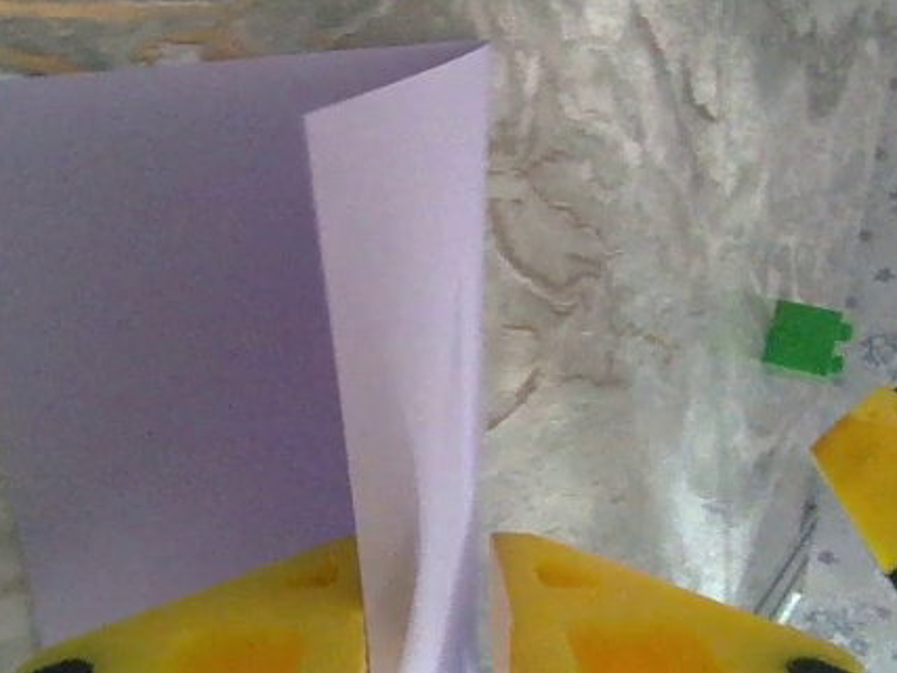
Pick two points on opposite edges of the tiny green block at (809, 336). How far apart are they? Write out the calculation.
True span ~ 3.0 cm
Edge pixels: (801, 370), (817, 307)
Apparent span = sqrt((817 - 801)**2 + (370 - 307)**2) = 65 px
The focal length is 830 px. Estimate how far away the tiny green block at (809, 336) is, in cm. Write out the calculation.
Depth = focal length * true span / apparent span = 830 * 3.0 / 65 = 38.3 cm
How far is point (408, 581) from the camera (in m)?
0.09
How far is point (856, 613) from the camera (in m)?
0.65
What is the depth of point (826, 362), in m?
0.38
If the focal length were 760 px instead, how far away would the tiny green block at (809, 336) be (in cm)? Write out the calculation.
Depth = focal length * true span / apparent span = 760 * 3.0 / 65 = 35.1 cm
